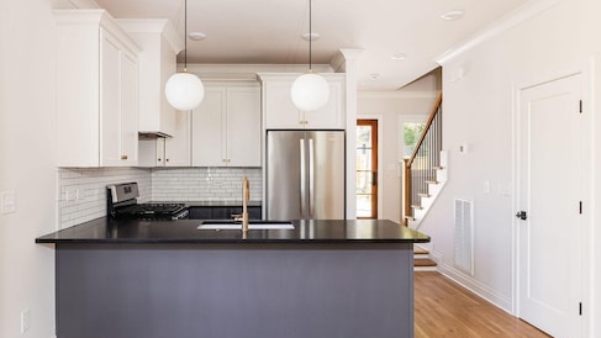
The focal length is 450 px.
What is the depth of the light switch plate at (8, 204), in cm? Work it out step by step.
Edges: (8, 190), (8, 214)
Actual size ≈ 13.9 cm
Apparent size = 214 - 190 = 24 px
Distance = focal length * actual size / apparent size = 450 * 13.9 / 24 = 260.6 cm
